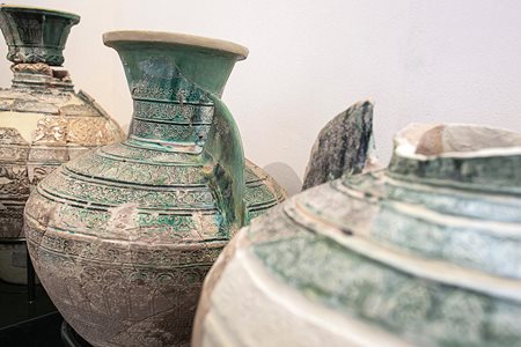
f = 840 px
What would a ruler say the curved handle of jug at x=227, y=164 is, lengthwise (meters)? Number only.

0.24

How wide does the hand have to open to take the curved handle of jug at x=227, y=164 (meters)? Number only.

0.06

